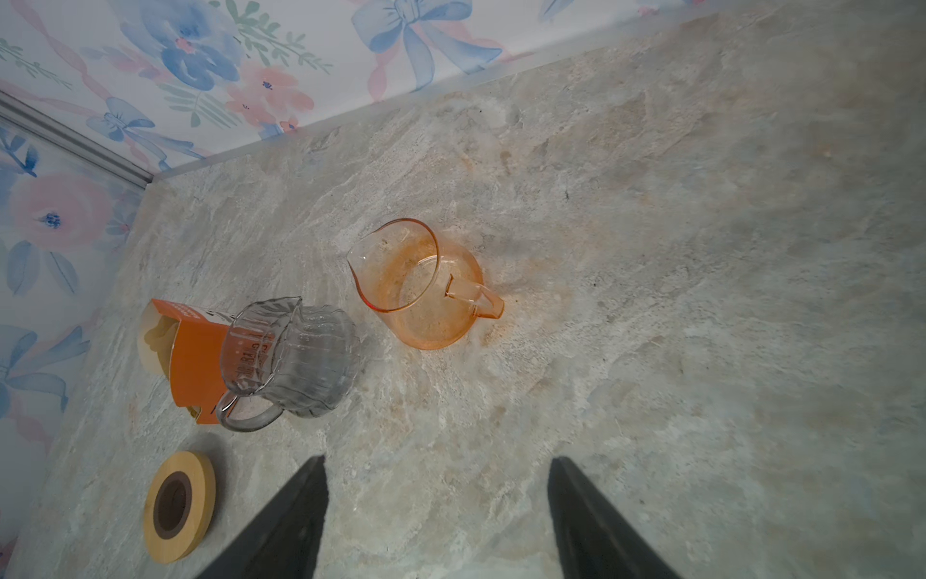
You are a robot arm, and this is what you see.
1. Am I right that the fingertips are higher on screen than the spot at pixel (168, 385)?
no
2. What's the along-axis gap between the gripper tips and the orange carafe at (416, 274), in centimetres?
25.7
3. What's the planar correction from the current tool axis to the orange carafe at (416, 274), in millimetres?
left by 21, down by 56
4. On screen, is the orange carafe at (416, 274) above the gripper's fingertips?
yes
